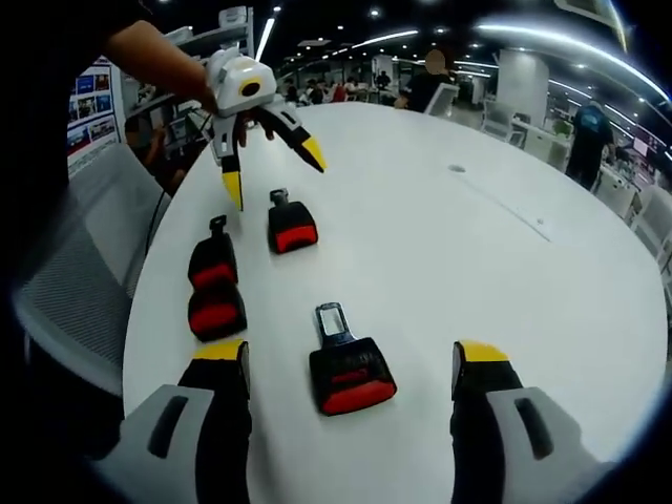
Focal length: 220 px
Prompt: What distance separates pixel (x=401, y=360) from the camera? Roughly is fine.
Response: The depth of pixel (x=401, y=360) is 6 inches.

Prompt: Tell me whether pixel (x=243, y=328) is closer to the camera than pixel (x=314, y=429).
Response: No.

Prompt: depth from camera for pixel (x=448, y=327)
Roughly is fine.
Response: The estimated depth of pixel (x=448, y=327) from the camera is 6 inches.

